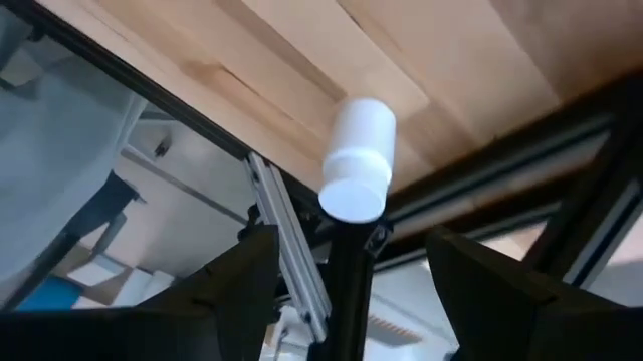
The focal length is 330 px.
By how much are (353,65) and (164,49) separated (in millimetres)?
134

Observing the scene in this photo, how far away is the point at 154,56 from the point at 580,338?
10.66 inches

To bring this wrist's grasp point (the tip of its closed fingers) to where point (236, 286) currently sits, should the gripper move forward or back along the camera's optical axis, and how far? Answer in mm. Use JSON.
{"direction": "back", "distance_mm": 42}

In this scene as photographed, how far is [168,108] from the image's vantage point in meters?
0.26

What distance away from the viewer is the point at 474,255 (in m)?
0.08

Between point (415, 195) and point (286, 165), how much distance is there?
11.2 cm

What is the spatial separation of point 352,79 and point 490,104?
88mm

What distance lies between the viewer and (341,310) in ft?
0.80

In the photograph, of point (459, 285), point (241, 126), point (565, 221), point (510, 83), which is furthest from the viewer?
point (241, 126)

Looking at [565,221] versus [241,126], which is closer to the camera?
[565,221]

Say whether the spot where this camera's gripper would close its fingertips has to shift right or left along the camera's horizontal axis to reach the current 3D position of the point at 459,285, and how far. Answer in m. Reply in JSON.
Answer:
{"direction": "right", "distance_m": 0.024}

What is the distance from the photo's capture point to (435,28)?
6.86 inches

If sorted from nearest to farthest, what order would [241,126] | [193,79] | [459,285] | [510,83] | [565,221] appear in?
[459,285] → [565,221] → [510,83] → [193,79] → [241,126]

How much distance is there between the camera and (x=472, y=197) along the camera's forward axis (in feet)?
0.81

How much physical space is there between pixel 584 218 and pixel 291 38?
18.9 centimetres

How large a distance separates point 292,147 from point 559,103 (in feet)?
0.61

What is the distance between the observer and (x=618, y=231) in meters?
0.16

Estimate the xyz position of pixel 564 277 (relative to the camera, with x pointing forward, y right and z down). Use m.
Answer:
(0.159, 0.117, 0.048)

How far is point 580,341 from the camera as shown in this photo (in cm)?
4.9

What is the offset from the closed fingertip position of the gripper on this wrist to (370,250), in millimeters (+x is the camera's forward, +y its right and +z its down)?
(165, 26, 40)

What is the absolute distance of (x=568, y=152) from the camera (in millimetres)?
199

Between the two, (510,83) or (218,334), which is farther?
(510,83)

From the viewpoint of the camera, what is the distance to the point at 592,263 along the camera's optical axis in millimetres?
160

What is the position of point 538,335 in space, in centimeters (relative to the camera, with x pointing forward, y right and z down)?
(5.8, 3.8, 2.8)

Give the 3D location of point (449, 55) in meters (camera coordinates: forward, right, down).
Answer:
(0.184, 0.070, -0.072)

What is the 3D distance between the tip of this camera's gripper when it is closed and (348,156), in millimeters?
85
